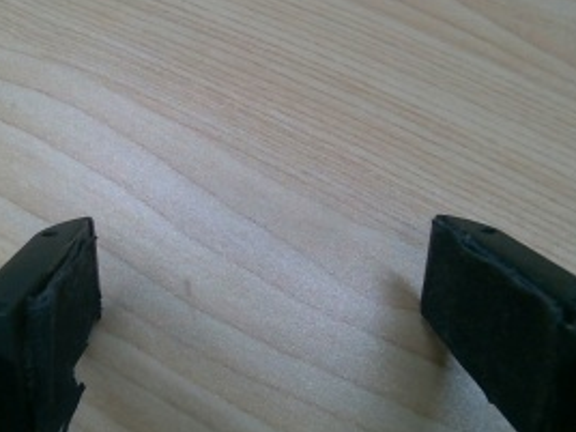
I'd like the distance from the camera to the surface at (188, 162). (in cm)
12.2
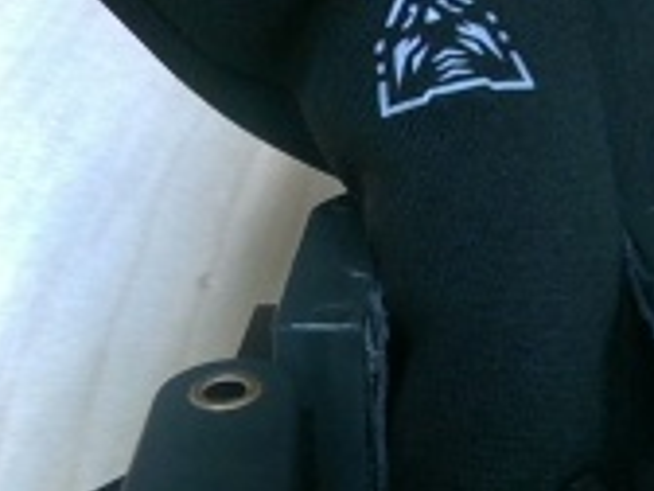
I'd like the distance from the camera to the surface at (278, 446). (in cm)
6.9
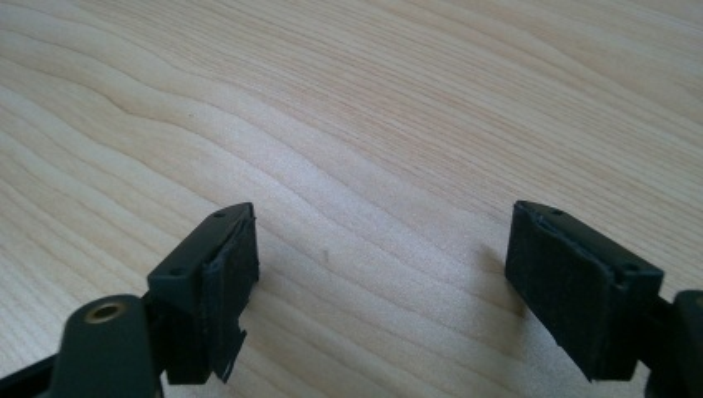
I'd like the distance from the camera to the surface at (484, 90). (in cm)
14.2
